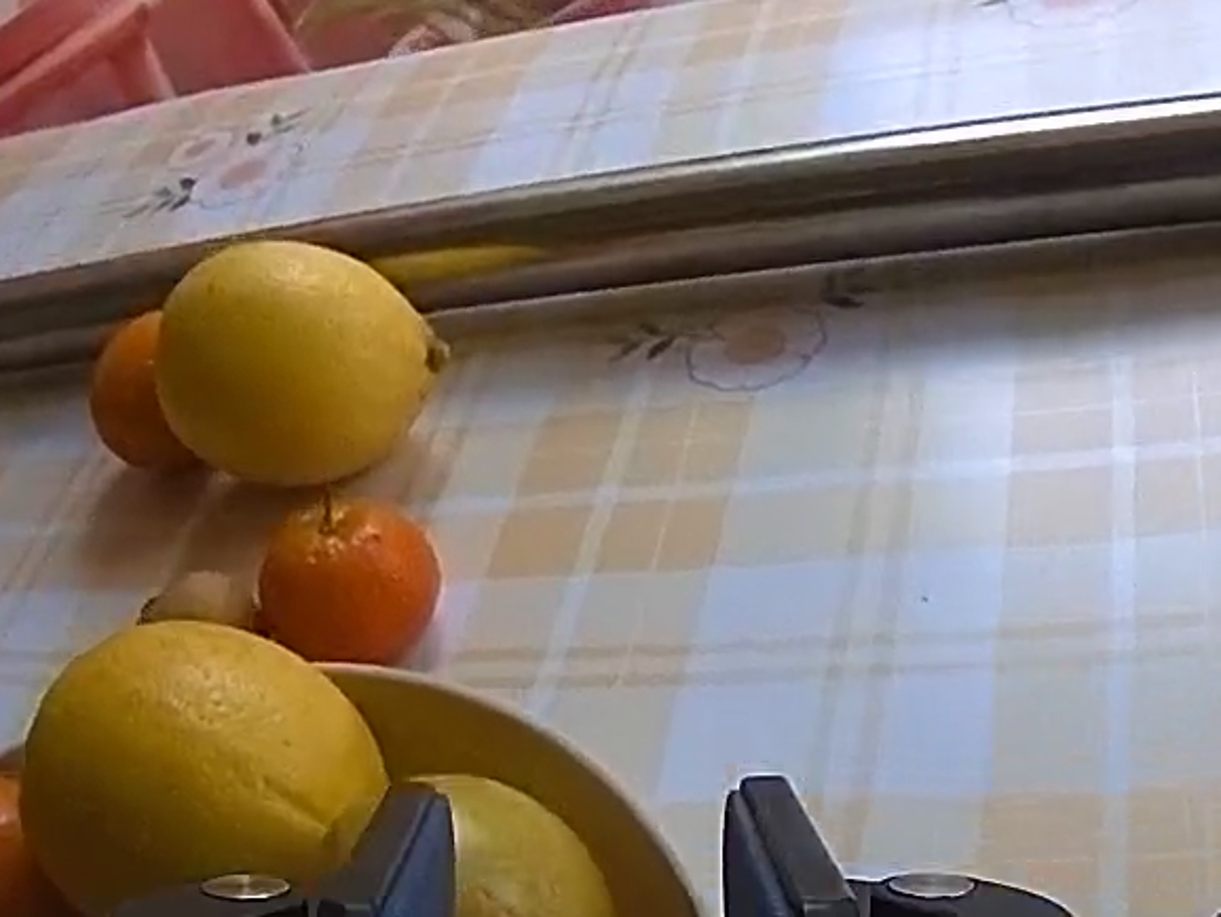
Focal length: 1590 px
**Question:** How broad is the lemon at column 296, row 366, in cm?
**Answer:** 6.1 cm.

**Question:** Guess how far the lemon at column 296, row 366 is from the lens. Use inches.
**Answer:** 13.1 in.

